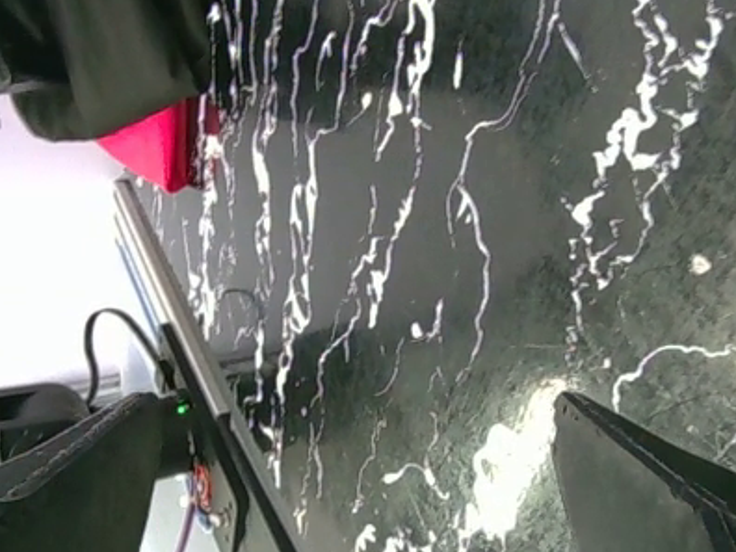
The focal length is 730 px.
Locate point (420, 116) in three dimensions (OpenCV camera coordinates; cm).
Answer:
(1.8, -5.5, 25.3)

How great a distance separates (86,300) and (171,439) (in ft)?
1.167

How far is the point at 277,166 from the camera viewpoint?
36.9 cm

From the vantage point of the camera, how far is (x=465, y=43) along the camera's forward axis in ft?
0.744

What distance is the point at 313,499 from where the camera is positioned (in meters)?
0.392

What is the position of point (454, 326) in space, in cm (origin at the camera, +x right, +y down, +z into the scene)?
(3.0, 1.7, 25.2)

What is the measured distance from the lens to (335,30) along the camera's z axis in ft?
0.978

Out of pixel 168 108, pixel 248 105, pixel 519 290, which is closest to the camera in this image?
pixel 519 290

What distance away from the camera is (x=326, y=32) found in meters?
0.305

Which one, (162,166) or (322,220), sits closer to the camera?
(322,220)

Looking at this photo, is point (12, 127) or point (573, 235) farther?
point (12, 127)

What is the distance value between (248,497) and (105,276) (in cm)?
42.8

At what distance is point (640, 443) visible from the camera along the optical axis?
10.8 cm

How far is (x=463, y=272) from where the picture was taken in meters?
0.243

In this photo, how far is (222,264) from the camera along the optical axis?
47.5cm

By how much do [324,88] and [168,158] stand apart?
0.222m

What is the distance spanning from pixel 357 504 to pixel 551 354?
0.551ft

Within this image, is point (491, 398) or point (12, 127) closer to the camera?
point (491, 398)

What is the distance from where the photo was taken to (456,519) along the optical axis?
0.267 metres

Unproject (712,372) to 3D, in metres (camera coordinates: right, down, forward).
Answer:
(0.078, 0.022, 0.164)

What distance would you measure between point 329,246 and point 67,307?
60.4 cm

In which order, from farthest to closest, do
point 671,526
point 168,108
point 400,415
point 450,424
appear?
point 168,108, point 400,415, point 450,424, point 671,526

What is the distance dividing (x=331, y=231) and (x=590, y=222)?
155 millimetres
